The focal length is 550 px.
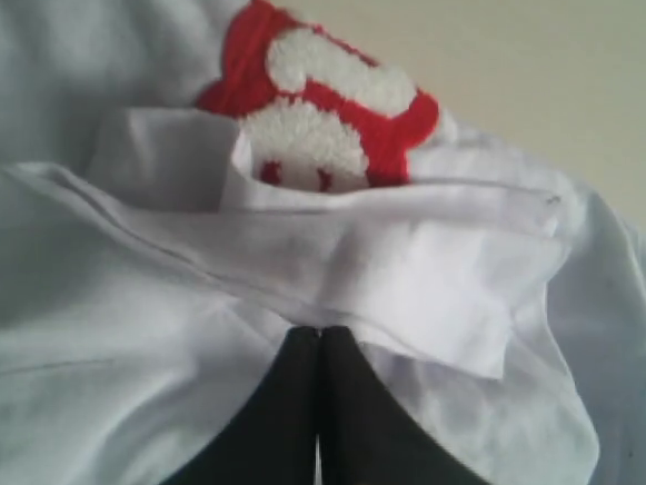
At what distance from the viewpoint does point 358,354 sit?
4.07 inches

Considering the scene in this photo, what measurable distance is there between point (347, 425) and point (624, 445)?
0.689 ft

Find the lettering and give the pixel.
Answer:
[366,128]

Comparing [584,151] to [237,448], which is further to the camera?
[584,151]

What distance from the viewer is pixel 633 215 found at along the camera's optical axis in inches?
9.53

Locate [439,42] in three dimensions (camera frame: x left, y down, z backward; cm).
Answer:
(-4.7, -8.1, -22.0)

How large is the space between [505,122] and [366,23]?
70mm

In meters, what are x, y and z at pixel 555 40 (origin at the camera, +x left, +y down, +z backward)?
(-0.100, -0.087, -0.235)

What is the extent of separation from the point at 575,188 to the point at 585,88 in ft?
0.149

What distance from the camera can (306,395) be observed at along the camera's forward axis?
0.293ft

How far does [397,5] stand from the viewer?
0.215 m

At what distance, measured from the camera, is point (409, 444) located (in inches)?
2.99

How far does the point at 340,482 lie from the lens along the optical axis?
0.069 metres

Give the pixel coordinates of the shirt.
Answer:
(130, 304)

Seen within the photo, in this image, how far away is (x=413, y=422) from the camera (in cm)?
8.3

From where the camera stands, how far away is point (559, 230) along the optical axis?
22.9 cm

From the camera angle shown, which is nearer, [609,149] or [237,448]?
[237,448]

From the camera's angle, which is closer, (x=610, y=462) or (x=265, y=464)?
(x=265, y=464)
